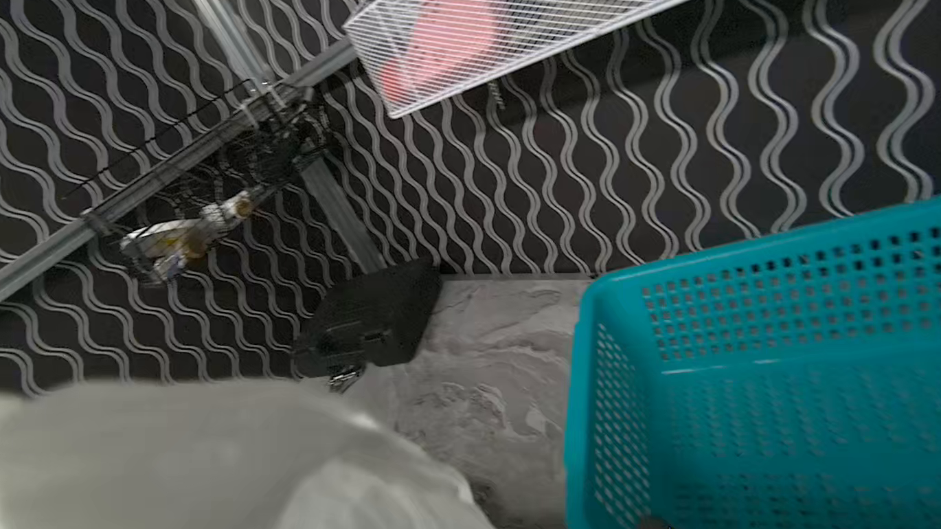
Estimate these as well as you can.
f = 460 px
Question: width of the black case at (369, 320)? I need it in cm.
Answer: around 25.3 cm

Question: Along the viewing direction, how far away is the black case at (369, 320)? I need it in cm.
Answer: around 73.6 cm

